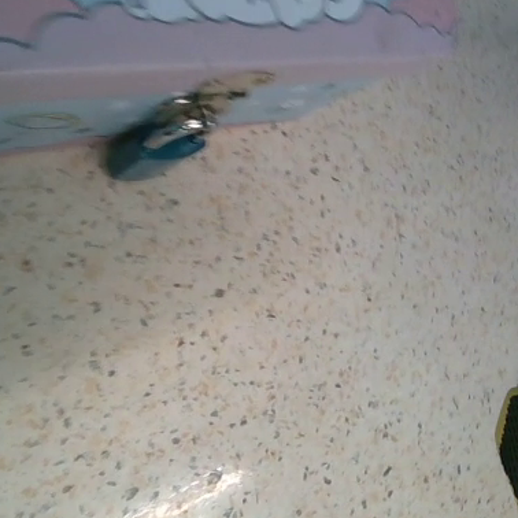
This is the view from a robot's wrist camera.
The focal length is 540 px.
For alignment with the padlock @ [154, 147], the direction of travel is left.
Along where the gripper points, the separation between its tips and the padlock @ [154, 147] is 0.080 m.
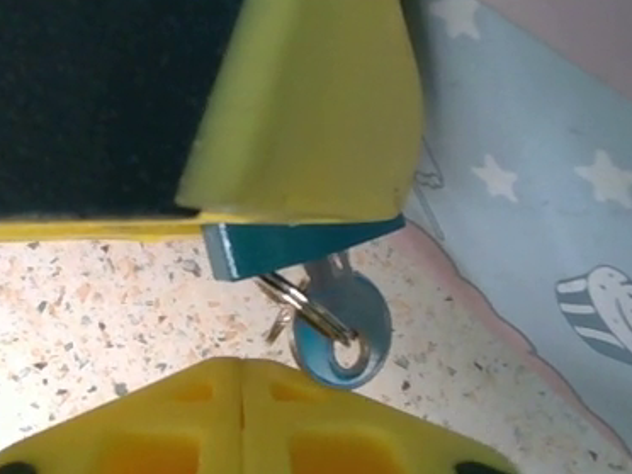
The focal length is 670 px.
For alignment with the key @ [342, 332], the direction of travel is right.
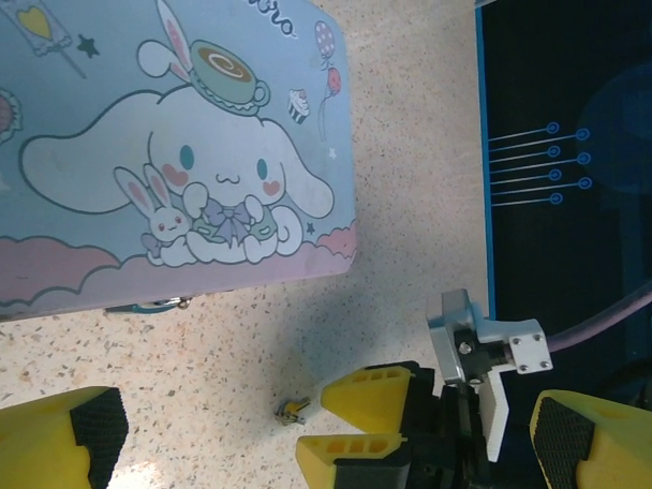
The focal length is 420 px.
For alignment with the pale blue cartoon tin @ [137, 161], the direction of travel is left.
